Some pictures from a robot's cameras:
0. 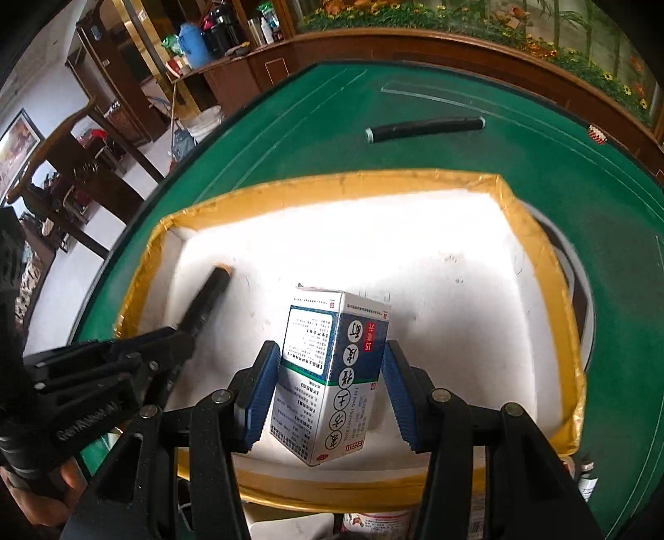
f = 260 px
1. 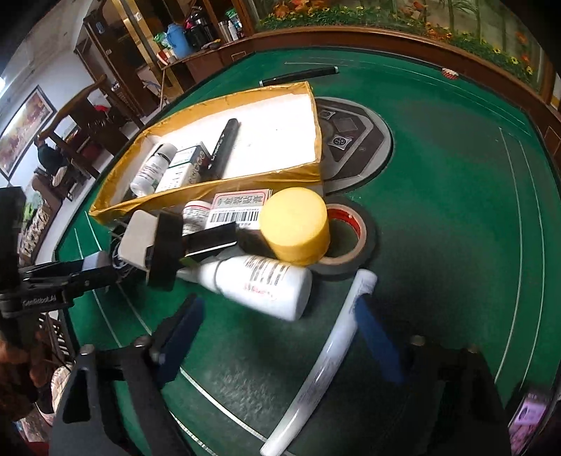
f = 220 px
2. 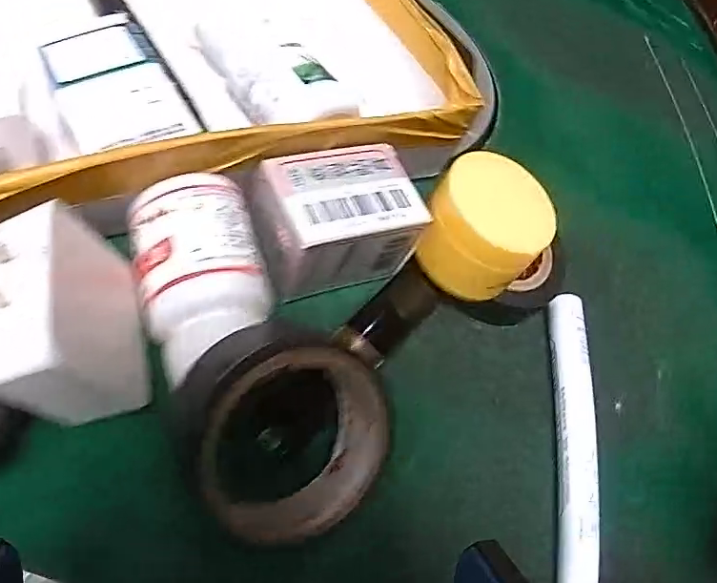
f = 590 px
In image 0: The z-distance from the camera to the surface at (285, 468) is 0.119 m.
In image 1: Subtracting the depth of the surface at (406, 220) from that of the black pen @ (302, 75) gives 0.157 m.
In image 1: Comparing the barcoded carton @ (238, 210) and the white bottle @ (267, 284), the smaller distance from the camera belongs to the white bottle.
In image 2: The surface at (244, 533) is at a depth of 0.130 m.
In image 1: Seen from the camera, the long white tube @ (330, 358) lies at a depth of 0.109 m.
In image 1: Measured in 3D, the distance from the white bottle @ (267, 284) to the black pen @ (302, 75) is 0.368 m.
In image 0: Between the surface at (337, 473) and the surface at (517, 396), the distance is 0.114 m.
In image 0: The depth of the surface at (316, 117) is 0.284 m.
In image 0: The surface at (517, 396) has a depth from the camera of 0.109 m.
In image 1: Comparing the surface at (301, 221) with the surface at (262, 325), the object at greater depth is the surface at (262, 325).
